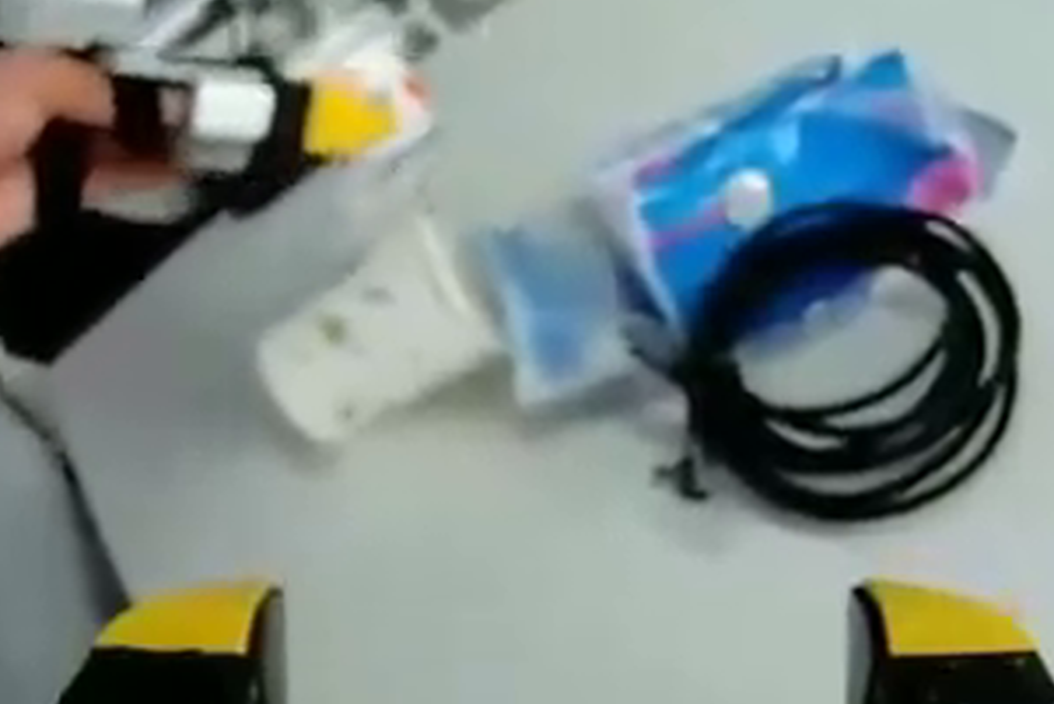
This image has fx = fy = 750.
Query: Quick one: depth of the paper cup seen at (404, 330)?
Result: 25.3 cm
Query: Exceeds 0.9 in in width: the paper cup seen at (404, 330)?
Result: yes
